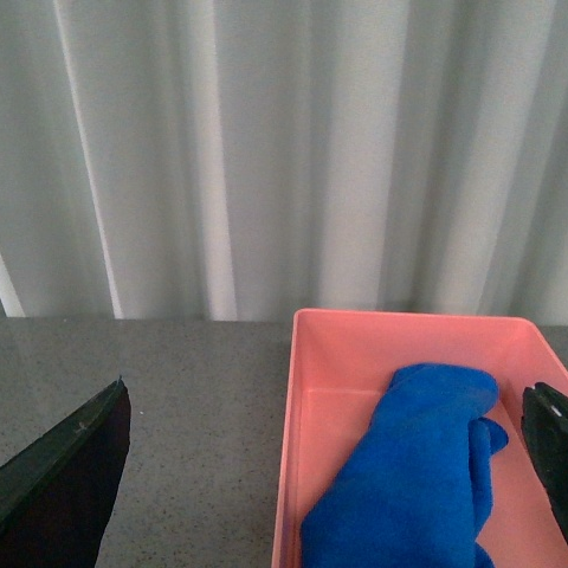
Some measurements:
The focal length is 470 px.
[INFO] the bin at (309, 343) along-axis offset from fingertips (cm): 34.4
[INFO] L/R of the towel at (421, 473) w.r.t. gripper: right
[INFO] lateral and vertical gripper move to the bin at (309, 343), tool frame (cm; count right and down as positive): 2.4, 24.2
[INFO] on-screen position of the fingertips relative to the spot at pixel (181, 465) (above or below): above
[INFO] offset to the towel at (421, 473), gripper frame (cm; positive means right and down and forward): 10.7, 24.9, 17.9
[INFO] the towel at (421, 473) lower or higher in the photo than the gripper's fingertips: lower
